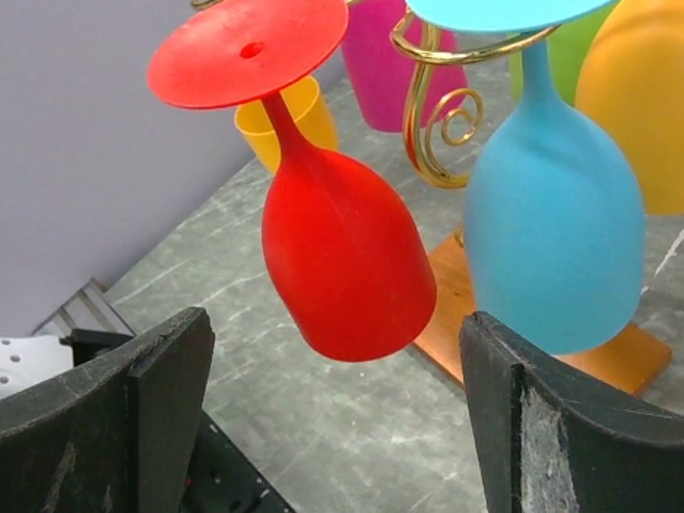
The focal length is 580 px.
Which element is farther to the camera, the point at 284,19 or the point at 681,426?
the point at 284,19

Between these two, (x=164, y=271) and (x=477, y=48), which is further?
(x=164, y=271)

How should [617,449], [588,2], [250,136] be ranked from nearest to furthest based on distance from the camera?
[617,449], [588,2], [250,136]

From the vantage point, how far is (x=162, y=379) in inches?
4.47

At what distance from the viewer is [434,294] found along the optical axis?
0.31m

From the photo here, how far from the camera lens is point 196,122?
0.73m

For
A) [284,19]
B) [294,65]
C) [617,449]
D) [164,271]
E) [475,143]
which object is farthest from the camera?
[164,271]

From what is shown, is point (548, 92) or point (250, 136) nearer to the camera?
point (548, 92)

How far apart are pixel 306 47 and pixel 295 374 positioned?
384mm

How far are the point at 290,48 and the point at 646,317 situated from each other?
37.8cm

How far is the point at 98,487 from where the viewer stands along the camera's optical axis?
3.39 inches

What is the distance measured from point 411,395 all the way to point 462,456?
67mm

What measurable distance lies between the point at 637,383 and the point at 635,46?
0.820ft

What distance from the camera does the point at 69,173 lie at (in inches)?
25.64

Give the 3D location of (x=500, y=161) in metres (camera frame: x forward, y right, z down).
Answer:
(0.221, 0.062, -0.037)

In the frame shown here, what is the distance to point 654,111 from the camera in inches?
10.03

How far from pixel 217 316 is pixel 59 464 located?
548 mm

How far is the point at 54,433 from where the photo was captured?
0.244ft

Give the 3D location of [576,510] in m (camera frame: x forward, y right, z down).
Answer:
(0.070, 0.029, 0.032)

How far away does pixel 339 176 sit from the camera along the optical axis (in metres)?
0.25

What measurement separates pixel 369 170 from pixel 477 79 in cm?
49.9

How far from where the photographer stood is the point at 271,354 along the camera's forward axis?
556 millimetres

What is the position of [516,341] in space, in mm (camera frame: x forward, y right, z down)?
(116, 35, 17)
